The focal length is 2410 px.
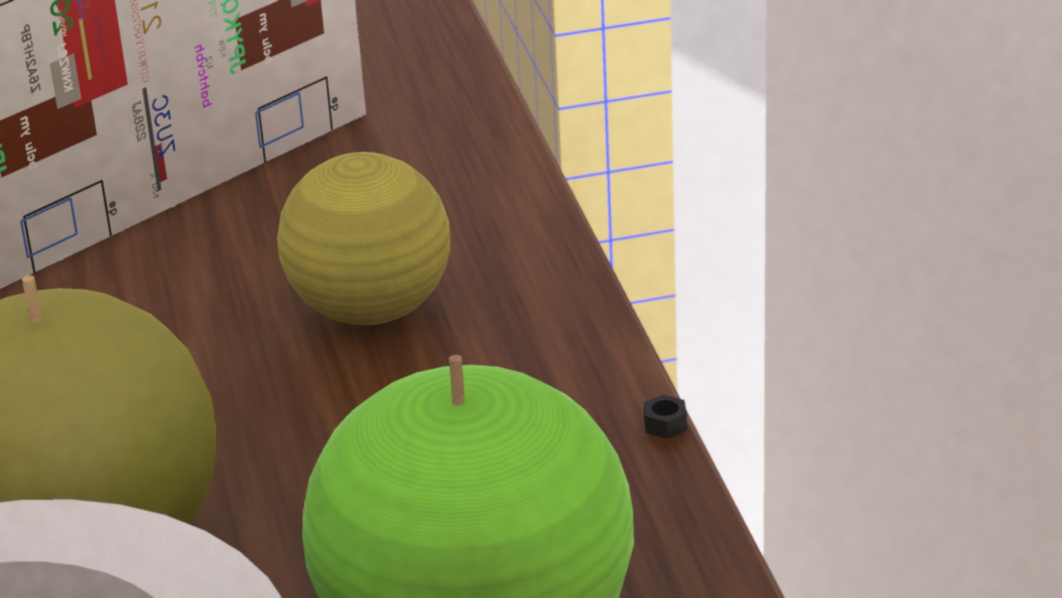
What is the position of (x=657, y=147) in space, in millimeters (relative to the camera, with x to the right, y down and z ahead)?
(93, -111, 1770)

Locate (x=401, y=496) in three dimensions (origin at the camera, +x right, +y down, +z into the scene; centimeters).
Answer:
(-2.4, 3.7, 45.5)

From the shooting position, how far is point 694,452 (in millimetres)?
553

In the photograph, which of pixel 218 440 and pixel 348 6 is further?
pixel 348 6

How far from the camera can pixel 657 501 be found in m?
0.538

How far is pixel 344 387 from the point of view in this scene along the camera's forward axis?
58.2cm

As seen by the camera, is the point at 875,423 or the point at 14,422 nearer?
the point at 14,422

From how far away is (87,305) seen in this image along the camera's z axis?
1.658 ft

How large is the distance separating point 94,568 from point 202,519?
0.090 m

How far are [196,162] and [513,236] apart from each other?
92 millimetres

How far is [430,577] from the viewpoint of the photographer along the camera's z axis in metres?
0.452

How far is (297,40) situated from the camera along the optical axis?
668 millimetres

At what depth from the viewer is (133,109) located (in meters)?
0.636

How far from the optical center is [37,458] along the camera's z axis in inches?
18.99

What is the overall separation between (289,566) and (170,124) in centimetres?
16.6

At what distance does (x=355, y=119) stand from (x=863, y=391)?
2.117 ft

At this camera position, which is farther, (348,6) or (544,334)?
(348,6)
